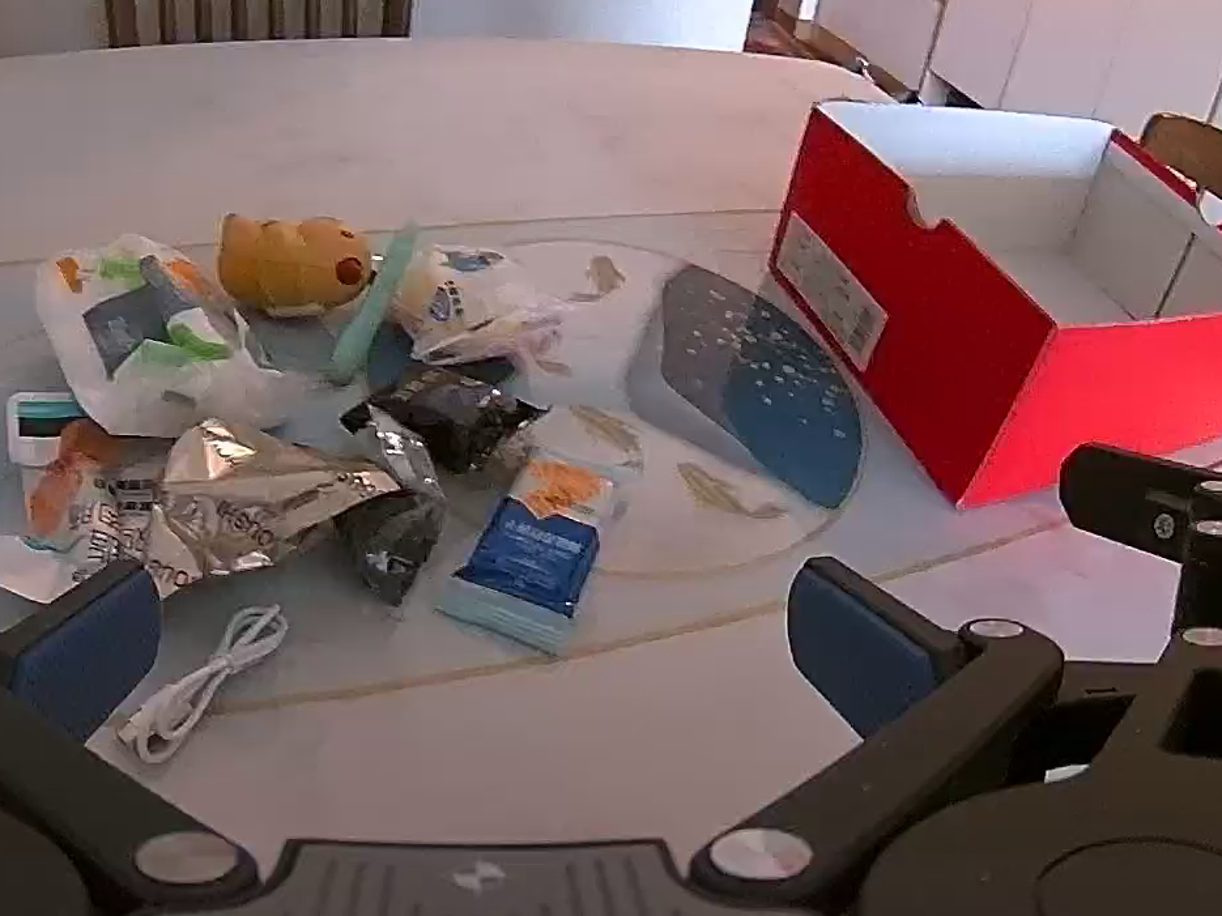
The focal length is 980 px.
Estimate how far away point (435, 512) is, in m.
0.354
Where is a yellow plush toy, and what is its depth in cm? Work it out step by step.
Location: (299, 269)
Opposite edges: (218, 264), (369, 269)
Apparent size = √((369 - 218)² + (269 - 264)²) = 151 px
Physical size ≈ 7.5 cm
Depth = focal length × physical size / apparent size = 980 × 7.5 / 151 = 48.7 cm
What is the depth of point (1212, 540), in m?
0.119
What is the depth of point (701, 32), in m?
1.591
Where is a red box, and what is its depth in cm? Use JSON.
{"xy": [1069, 333], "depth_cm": 35.8}
